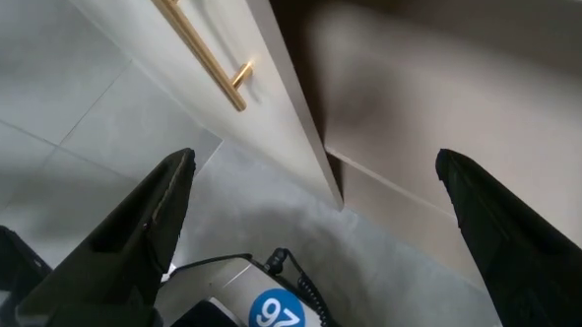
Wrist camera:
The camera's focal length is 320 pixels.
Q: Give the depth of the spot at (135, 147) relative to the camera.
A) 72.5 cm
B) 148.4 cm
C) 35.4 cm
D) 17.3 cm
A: A) 72.5 cm
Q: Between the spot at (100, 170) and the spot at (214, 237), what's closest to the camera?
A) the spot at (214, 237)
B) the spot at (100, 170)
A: B) the spot at (100, 170)
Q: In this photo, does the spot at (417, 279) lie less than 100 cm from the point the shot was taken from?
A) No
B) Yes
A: B) Yes
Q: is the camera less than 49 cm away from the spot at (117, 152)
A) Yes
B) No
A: B) No
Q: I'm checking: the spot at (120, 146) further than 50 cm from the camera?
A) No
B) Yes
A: B) Yes
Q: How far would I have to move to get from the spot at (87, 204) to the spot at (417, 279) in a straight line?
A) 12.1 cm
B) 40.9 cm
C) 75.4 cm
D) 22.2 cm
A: C) 75.4 cm
